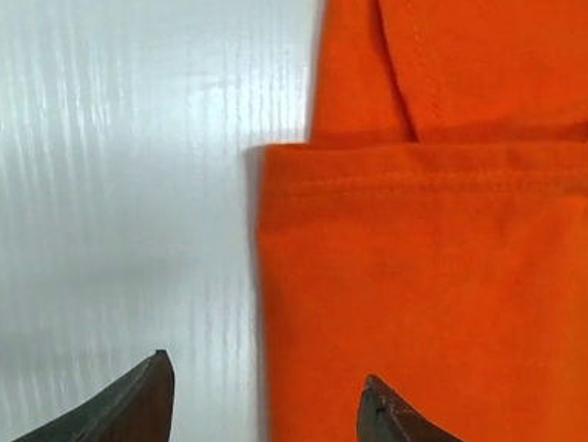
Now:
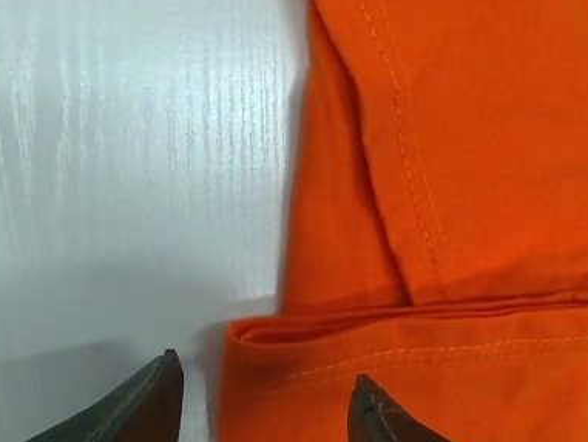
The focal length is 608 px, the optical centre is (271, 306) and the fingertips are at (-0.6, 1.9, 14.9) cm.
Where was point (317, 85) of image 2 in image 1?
out of view
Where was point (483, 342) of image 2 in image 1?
[477, 170]
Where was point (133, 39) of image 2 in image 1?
out of view
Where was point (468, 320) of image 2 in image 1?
[463, 147]
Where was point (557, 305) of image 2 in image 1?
[540, 141]
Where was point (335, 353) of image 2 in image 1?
[354, 167]
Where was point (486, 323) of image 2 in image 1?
[479, 151]
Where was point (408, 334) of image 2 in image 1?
[414, 157]
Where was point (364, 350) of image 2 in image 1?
[378, 168]
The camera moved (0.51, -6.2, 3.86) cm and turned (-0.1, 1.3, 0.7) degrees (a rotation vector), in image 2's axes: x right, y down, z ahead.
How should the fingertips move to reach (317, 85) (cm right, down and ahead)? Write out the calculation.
In image 1: out of view, so can't triangulate
Depth ≈ 16.7 cm
Right of the camera = (x - centre x) · depth / focal length = (317 - 271) · 16.7 / 608 = 1.3 cm
Down from the camera = (y - centre y) · depth / focal length = (85 - 306) · 16.7 / 608 = -6.1 cm
From the fingertips = (right, down, depth) - fingertips = (1.3, -6.1, 16.7) - (-0.6, 1.9, 14.9) = (1.9, -8.0, 1.8) cm
Between the fingers? no
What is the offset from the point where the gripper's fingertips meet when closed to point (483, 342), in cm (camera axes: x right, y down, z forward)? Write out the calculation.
In image 1: (477, 170)
Lens distortion: small
Corrected for the turn = (477, 170) rotated by (0.1, -1.3, -0.7) degrees = (460, 167)
Disparity in y = 167 - 342 = -175 px
Pixels from centre = 167 - 306 = -139 px
Depth = (focal length · move down - pixels from centre · move ahead) / disparity = (608 · (-6.2) - (-139) · 3.86) / (-175) = (-3769.6 - (-536.54)) / (-175) = -3233.06 / (-175) = 18.5 cm
Right of the camera = (x - centre x) · depth / focal length = (483 - 271) · 18.5 / 608 = 6.5 cm
Down from the camera = (y - centre y) · depth / focal length = (342 - 306) · 18.5 / 608 = 1.1 cm
From the fingertips = (right, down, depth) - fingertips = (6.5, 1.1, 18.5) - (-0.6, 1.9, 14.9) = (7.1, -0.8, 3.6) cm
Between the fingers? no
